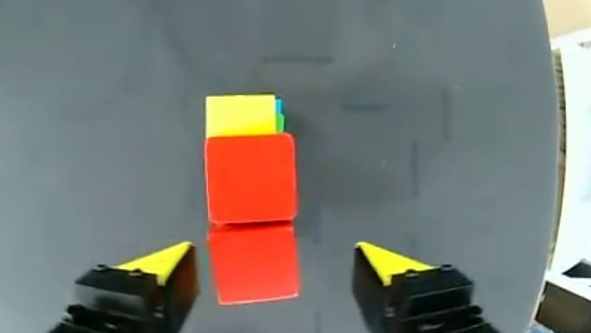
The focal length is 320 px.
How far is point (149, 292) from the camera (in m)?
0.070
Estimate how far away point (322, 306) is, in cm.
22.6
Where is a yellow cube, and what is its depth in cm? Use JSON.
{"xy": [232, 115], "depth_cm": 13.2}
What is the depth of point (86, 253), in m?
0.205
